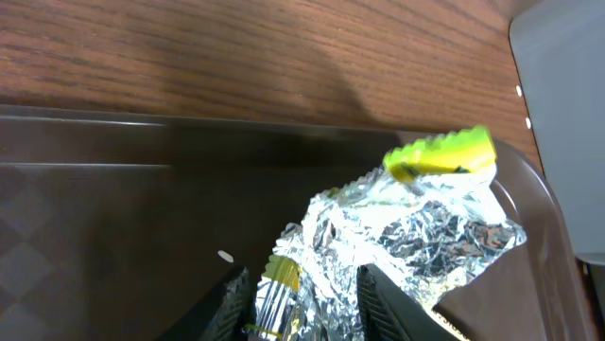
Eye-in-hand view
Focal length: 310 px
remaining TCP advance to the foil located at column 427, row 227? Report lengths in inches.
0.4 in.

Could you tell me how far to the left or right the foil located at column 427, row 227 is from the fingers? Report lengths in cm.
Right by 4.1 cm.

